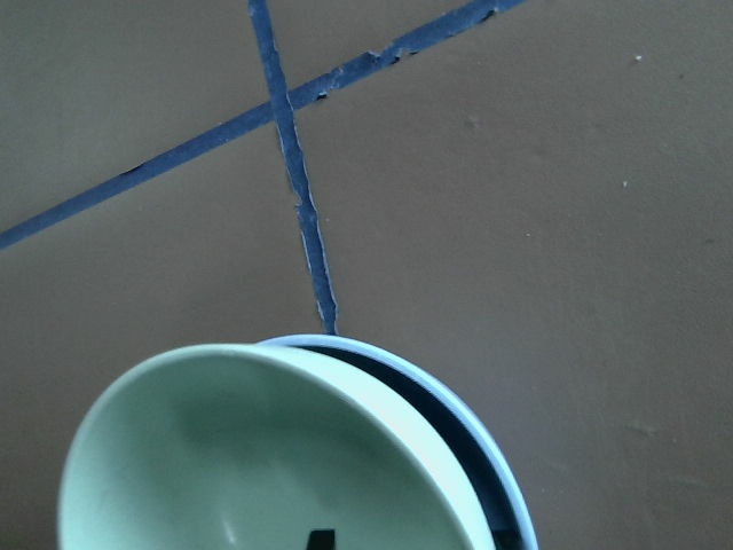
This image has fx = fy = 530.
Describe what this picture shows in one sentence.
A pale green round dish overlaps another dish with a light blue rim on a brown surface marked with crossing strips of blue tape.
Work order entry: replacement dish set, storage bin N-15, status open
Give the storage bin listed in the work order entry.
The storage bin listed is N-15.
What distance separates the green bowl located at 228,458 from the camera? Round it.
7 inches.
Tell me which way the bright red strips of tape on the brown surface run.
The strips are blue, not red, and they cross each other.
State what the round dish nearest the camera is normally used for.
Holding or serving food
